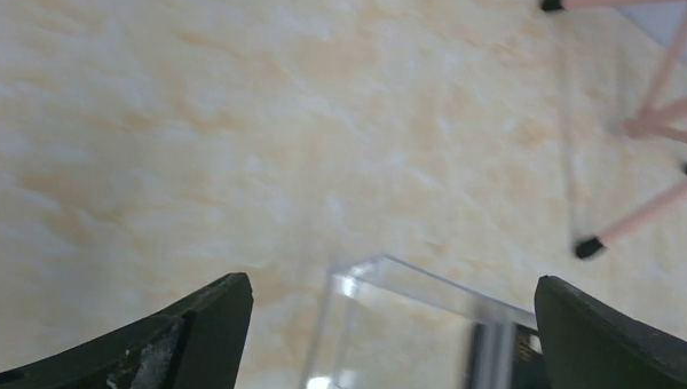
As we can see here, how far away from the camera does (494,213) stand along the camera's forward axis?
0.432 m

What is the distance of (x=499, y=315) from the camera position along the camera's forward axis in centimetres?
38.9

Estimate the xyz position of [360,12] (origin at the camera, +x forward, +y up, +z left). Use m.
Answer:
(0.418, 0.150, -0.015)

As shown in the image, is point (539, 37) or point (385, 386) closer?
point (385, 386)

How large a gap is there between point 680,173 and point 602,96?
0.548 ft

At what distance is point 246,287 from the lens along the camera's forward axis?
0.486 feet

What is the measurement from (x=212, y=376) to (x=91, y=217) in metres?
0.200

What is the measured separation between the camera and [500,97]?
1.558 feet

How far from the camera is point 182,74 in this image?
1.092 feet

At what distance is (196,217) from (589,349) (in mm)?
255

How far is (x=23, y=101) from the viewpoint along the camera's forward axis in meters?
0.287

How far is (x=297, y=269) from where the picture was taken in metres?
0.333

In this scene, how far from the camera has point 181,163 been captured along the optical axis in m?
0.317

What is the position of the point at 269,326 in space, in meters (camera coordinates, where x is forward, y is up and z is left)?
(0.315, -0.084, 0.046)

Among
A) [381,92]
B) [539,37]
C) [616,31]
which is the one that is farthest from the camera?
[616,31]

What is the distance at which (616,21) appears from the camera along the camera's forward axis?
0.623m

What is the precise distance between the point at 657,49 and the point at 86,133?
2.332 ft

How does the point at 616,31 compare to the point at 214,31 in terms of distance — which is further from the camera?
the point at 616,31

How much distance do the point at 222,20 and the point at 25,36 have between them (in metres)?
0.116

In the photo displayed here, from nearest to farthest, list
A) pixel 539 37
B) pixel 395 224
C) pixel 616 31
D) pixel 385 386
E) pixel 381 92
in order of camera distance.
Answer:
1. pixel 385 386
2. pixel 395 224
3. pixel 381 92
4. pixel 539 37
5. pixel 616 31

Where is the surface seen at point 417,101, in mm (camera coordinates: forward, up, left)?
(422, 79, -64)

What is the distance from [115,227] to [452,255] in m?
0.245

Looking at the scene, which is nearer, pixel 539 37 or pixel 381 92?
pixel 381 92
